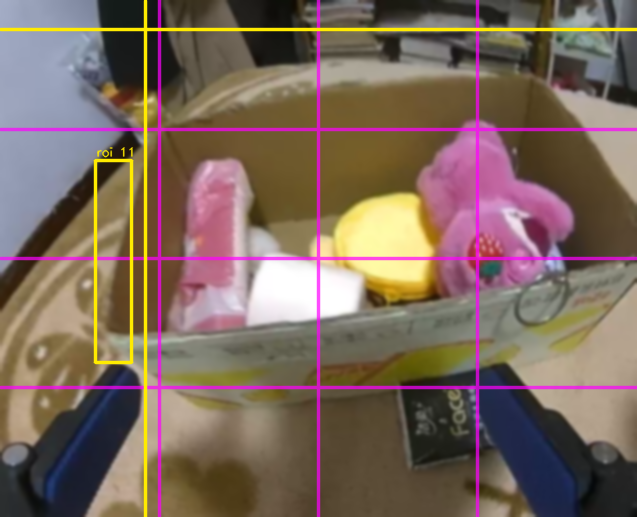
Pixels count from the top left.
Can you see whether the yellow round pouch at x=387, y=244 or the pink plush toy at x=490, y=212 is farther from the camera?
The yellow round pouch
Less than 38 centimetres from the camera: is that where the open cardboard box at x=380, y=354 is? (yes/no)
Yes
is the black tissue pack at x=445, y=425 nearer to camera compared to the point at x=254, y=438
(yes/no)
Yes
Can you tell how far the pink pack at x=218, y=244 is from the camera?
22.1 centimetres
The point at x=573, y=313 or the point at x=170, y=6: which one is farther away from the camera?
The point at x=170, y=6
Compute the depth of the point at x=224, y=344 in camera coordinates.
14.3 centimetres
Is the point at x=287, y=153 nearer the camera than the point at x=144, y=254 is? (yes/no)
No
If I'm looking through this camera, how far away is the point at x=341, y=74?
49.4 centimetres
